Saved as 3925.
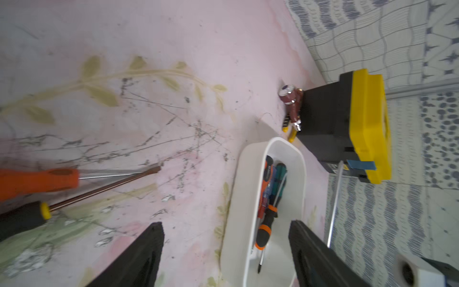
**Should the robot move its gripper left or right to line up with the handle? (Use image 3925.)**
Left

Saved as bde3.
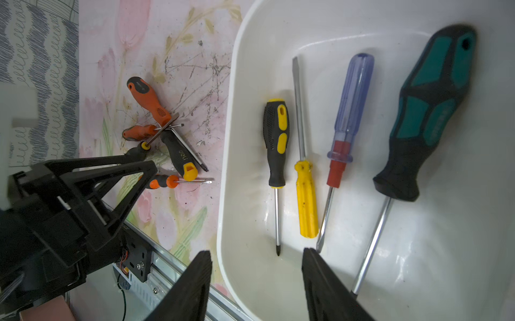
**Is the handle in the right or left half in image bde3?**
Right

